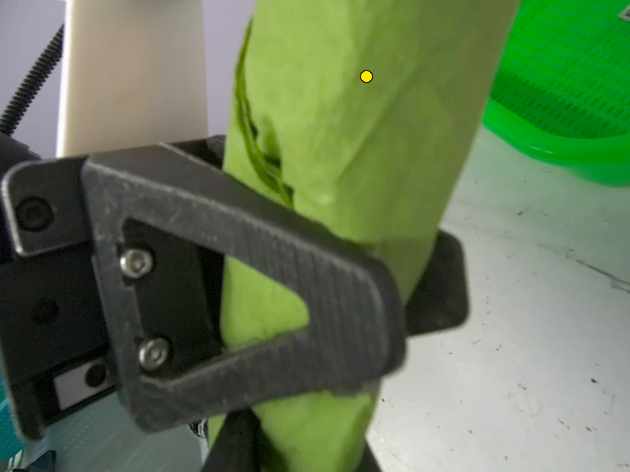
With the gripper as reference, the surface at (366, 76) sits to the right.
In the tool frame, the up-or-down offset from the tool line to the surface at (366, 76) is 7.8cm up.
